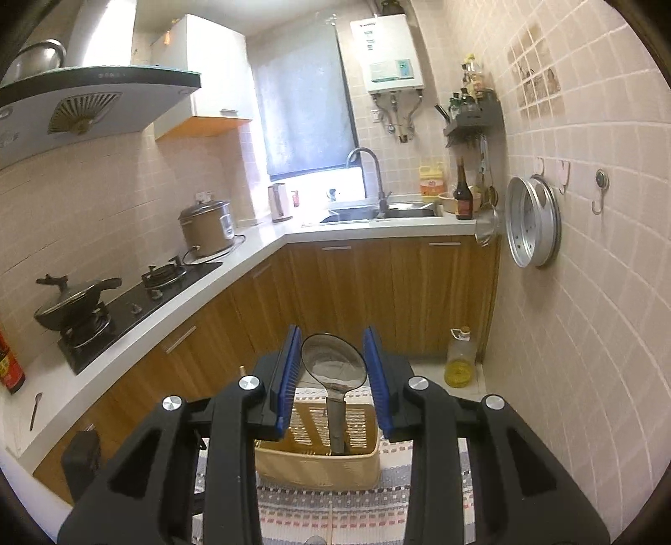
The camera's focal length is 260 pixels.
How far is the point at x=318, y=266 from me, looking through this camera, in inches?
approx. 51.2 in
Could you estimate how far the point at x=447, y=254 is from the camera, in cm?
approx. 107.4 cm
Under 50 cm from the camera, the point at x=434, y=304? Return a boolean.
false
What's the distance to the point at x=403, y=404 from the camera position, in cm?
approx. 7.3 cm
